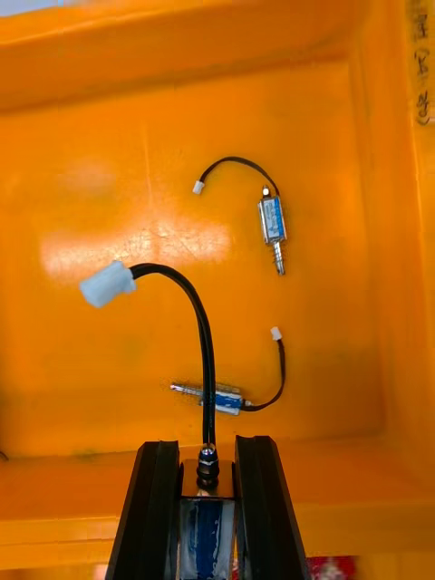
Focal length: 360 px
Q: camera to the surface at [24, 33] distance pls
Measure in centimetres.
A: Approximately 19.7 cm.
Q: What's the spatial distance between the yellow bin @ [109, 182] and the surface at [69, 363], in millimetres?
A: Approximately 142 mm.
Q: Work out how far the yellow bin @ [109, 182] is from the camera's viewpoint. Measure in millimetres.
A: Approximately 265 mm.
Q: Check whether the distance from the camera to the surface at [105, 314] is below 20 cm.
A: No.
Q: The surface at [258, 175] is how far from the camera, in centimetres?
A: Approximately 25.4 cm.
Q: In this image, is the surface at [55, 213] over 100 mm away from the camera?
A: Yes.
